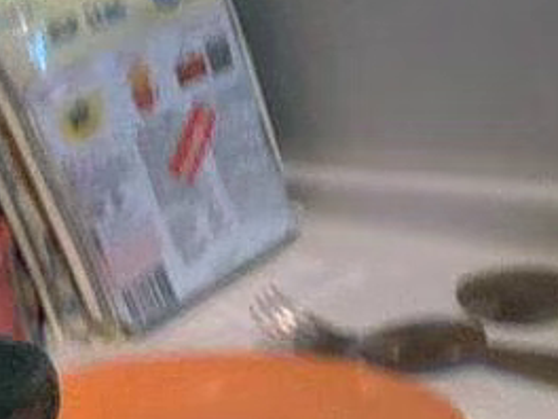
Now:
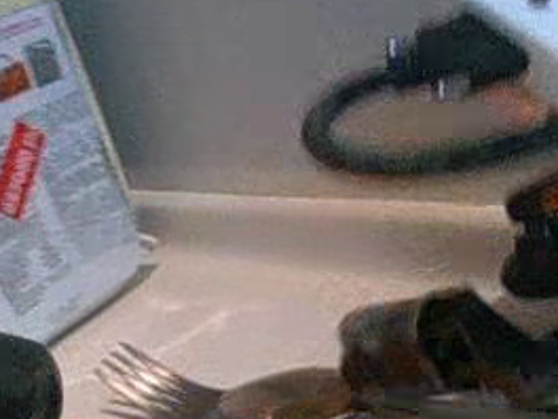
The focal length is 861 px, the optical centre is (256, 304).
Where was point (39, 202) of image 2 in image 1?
[208, 170]
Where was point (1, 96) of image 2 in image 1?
[183, 81]
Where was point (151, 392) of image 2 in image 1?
[294, 329]
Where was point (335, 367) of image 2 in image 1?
[455, 315]
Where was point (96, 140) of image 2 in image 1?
[257, 121]
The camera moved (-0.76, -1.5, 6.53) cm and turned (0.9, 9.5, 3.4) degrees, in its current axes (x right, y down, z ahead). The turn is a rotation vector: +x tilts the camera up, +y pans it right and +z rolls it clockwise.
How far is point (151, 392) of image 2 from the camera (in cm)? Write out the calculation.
In image 1: (294, 329)
Lens distortion: small
Without the rotation = (294, 329) rotated by (-0.9, -9.5, -3.4) degrees = (153, 345)
Shift in y = 345 − 392 = -47 px
Pixels from centre = 345 − 304 = 41 px
Depth = (focal length × move down − pixels from centre × move ahead) ÷ shift = (861 × (-1.5) − 41 × 6.53) ÷ (-47) = (-1291.5 − 267.73) ÷ (-47) = -1559.23 ÷ (-47) = 33.2 cm
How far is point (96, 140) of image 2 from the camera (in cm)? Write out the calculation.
In image 1: (257, 121)
Lens distortion: small
Without the rotation = (257, 121) rotated by (-0.9, -9.5, -3.4) degrees = (103, 137)
Shift in x = 103 − 96 = 7 px, too small to triangulate
Depth ≈ 40.8 cm
